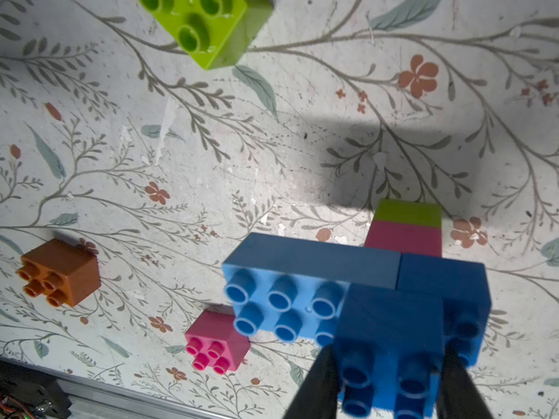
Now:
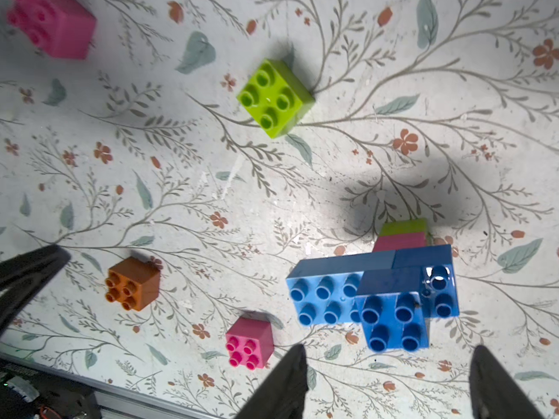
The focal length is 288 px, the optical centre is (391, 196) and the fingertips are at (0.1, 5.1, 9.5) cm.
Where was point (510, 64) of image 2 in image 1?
out of view
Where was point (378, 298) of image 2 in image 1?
[370, 346]
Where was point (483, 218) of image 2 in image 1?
[527, 193]
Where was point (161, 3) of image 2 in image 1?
out of view
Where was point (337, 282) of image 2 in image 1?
[303, 287]
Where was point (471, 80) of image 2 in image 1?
out of view
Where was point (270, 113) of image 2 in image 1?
[194, 24]
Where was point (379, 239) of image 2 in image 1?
[375, 225]
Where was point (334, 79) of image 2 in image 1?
out of view
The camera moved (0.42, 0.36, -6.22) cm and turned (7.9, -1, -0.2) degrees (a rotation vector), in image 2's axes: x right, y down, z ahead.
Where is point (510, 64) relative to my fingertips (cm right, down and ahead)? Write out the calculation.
Match in image 1: out of view, so can't triangulate
Estimated depth: about 16.3 cm
Right of the camera: about 6.8 cm
Down from the camera: about -7.0 cm
Offset = (right, down, depth) - fingertips = (6.8, -7.0, 16.3) - (0.1, 5.1, 9.5) = (6.7, -12.1, 6.8) cm
Would closing now pinch that exact spot? no
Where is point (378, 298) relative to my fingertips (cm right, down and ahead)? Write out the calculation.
Match in image 1: (370, 346)
Lens distortion: small
Without the rotation = (370, 346) rotated by (-7.9, 1, 0.2) degrees = (373, 400)
Parallax in y = 400 - 298 = 102 px
Pixels from centre = 400 - 196 = 204 px
Depth = (focal length * move down - pixels from centre * move ahead) / parallax = (288 * 0.36 - 204 * (-6.22)) / 102 = (103.68 - (-1268.88)) / 102 = 1372.56 / 102 = 13.5 cm
Right of the camera: about -0.6 cm
Down from the camera: about 4.4 cm
Offset = (right, down, depth) - fingertips = (-0.6, 4.4, 13.5) - (0.1, 5.1, 9.5) = (-0.7, -0.7, 4.0) cm
Would closing now pinch that exact spot? no
